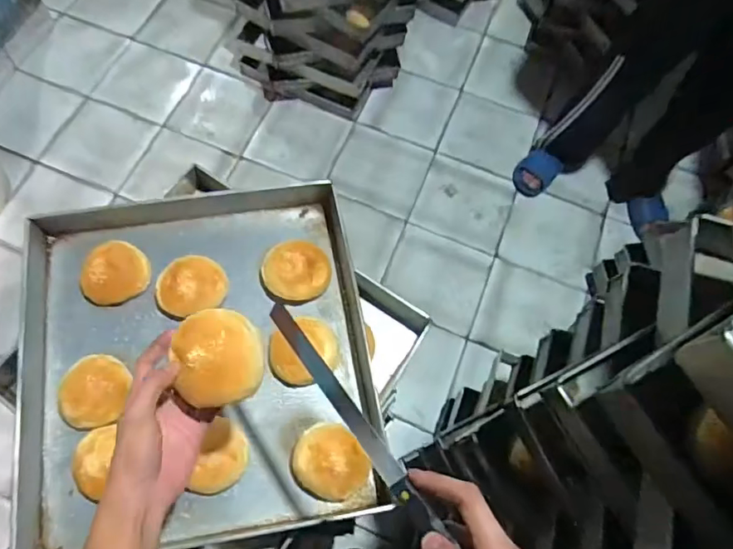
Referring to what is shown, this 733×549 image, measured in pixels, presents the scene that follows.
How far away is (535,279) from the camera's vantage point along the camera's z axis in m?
1.79

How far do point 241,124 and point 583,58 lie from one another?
1281 mm

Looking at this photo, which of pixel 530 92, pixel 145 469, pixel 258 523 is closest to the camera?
pixel 145 469

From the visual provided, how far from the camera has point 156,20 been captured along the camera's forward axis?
7.083ft

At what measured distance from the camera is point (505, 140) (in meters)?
2.04

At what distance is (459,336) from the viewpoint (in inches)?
64.61

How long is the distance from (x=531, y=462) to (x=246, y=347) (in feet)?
1.60

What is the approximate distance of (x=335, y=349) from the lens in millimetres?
734

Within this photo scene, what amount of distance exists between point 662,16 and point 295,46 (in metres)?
1.07

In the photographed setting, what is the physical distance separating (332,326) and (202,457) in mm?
248

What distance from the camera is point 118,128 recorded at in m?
1.86

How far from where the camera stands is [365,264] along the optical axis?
5.621 feet

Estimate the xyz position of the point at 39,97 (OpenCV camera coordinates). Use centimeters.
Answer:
(-123.8, -67.1, 189.6)

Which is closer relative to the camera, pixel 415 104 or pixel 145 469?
pixel 145 469

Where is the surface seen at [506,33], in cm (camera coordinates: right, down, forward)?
(56.4, -98.2, 223.1)

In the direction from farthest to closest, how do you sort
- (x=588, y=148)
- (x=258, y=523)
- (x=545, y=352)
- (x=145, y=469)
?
(x=588, y=148), (x=545, y=352), (x=258, y=523), (x=145, y=469)

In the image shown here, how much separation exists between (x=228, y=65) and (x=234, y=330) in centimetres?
182.9

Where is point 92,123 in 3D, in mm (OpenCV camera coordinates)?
(-1018, -559, 1876)

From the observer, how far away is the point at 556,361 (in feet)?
3.02

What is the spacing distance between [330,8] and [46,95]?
1.14 metres

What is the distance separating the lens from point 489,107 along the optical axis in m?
2.13

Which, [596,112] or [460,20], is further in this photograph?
[460,20]

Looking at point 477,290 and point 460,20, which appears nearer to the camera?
point 477,290
